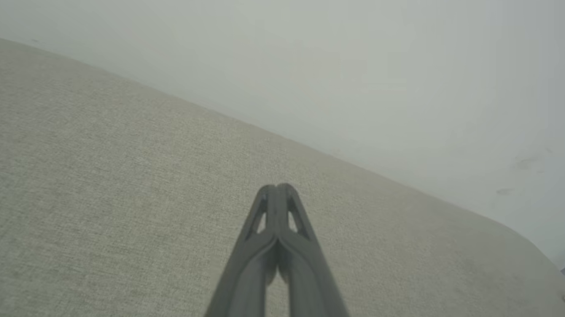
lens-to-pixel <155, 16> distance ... 54.1 cm
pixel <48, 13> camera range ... 53.0 cm
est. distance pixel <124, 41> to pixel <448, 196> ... 82.4 cm
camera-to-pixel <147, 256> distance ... 20.8 cm
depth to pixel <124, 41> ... 55.9 cm
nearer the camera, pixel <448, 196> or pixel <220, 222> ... pixel <220, 222>
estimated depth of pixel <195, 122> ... 39.8 cm
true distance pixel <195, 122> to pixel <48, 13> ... 38.6 cm
